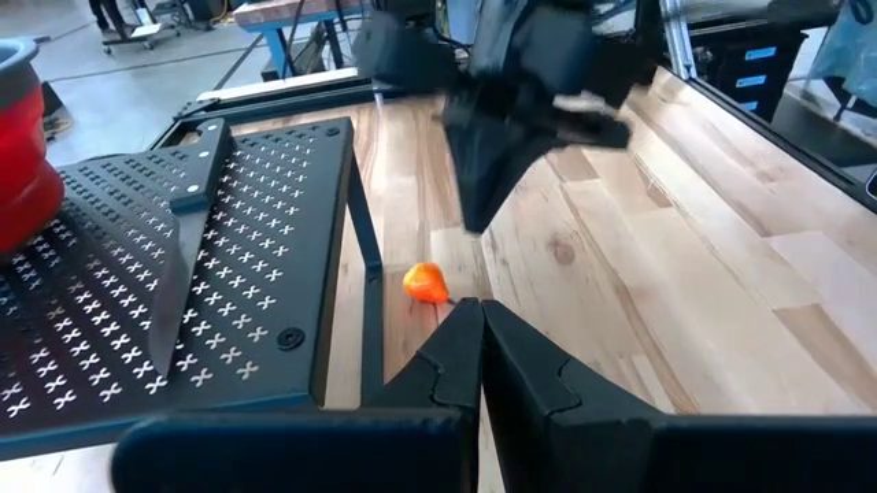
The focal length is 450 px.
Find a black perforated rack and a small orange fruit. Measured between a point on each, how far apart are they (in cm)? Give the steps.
Black perforated rack: pixel (115, 291), depth ≈ 18.1 cm
Small orange fruit: pixel (426, 284), depth ≈ 33.3 cm
Offset in the image plane ≈ 12.3 cm
Depth offset = 33.3 - 18.1 = 15.2 cm
Total distance = sqrt(offset in the image plane^2 + depth offset^2) = sqrt(12.3^2 + 15.2^2) = 19.6 cm
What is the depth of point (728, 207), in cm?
38.2
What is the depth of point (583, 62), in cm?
21.4
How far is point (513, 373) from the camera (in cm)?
7.4
